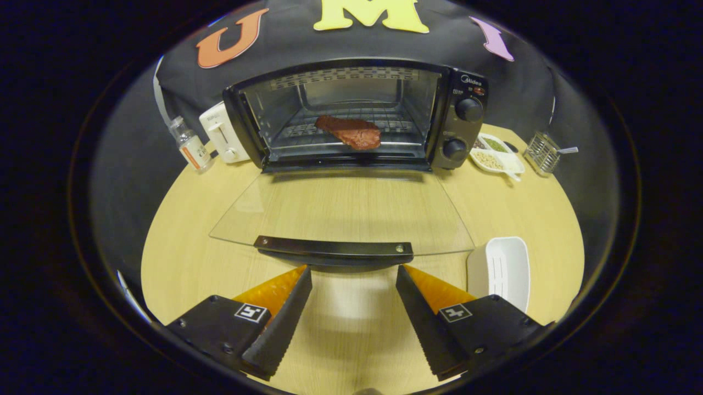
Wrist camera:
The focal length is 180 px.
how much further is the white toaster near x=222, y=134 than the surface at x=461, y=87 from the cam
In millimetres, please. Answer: 119
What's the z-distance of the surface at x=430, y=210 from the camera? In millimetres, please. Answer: 229
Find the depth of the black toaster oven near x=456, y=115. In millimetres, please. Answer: 173
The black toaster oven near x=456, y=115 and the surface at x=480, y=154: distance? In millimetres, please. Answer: 175
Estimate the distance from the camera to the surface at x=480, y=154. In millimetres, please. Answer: 288
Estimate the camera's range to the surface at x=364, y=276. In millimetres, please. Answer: 173
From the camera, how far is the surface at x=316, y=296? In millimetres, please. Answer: 157
